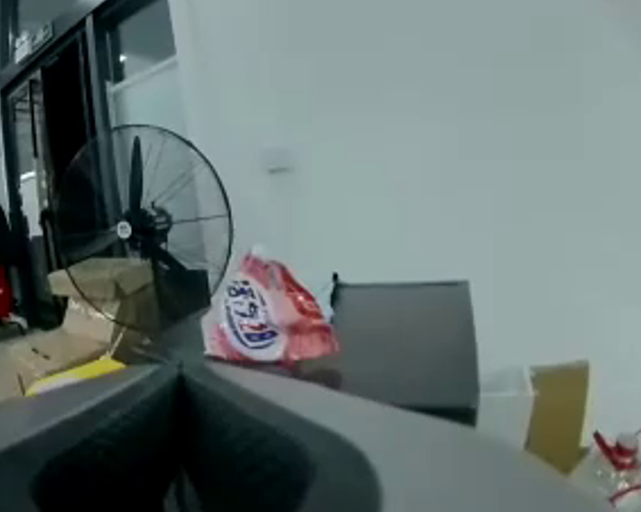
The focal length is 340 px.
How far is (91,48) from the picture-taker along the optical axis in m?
1.674

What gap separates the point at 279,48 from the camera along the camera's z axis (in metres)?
1.142

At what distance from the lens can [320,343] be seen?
0.560m

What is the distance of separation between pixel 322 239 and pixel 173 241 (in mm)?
585

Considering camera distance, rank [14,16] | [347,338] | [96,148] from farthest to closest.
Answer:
[14,16], [96,148], [347,338]

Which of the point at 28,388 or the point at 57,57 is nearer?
the point at 28,388

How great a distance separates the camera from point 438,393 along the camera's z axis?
1.498 feet

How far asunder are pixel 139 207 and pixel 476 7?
1330mm

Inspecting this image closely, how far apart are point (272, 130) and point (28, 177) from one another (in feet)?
8.505

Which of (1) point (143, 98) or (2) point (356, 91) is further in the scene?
(1) point (143, 98)

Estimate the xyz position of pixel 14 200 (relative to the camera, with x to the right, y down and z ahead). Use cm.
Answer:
(-280.7, -43.7, 230.1)

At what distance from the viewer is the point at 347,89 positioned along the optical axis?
1119 mm

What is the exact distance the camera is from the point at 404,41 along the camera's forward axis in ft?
3.383

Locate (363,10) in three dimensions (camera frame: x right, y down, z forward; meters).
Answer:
(0.205, -0.804, 1.032)

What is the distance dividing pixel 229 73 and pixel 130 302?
119.6 cm

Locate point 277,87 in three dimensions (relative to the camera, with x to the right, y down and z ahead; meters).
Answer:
(-0.128, -0.621, 1.186)

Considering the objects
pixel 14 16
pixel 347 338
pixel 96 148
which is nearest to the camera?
pixel 347 338

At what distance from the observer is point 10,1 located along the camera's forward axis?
1910mm

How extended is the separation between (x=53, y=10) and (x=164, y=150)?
97.80 inches

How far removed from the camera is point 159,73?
1.666 m

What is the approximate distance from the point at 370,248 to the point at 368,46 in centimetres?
67.1

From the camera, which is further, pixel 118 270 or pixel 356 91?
pixel 118 270

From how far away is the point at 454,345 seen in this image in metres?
0.574
